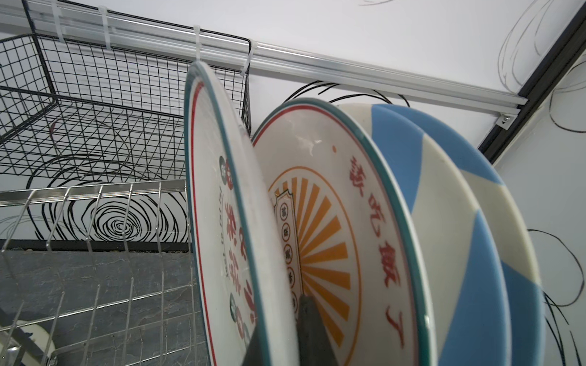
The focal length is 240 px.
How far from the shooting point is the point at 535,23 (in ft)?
1.30

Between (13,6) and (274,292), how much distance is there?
0.44 metres

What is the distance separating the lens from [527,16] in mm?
388

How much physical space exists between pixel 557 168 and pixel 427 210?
52.4 cm

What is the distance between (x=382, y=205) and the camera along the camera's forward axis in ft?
0.29

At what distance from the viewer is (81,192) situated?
0.21 metres

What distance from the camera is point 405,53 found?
396 mm

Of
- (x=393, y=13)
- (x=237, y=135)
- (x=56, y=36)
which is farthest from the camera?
(x=393, y=13)

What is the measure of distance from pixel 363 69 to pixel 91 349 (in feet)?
1.98

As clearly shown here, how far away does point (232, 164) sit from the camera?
73 mm

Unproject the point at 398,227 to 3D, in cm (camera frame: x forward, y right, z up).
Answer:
(8.1, 3.4, -1.3)

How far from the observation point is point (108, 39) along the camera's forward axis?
0.969 feet

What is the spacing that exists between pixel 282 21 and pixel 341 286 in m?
0.35

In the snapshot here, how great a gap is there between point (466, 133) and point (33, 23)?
719mm

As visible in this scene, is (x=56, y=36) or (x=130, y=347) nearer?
(x=56, y=36)

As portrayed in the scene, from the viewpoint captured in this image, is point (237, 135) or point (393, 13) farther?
point (393, 13)

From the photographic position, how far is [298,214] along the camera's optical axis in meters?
0.16

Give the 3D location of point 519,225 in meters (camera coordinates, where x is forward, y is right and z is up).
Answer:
(0.101, 0.091, -0.016)

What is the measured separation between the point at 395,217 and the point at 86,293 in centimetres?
57.8

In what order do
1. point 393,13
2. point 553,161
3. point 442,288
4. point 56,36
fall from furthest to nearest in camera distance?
point 553,161
point 393,13
point 56,36
point 442,288

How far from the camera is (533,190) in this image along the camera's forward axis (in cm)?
47.0

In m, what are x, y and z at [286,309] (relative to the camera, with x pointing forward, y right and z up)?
(0.066, -0.002, -0.031)
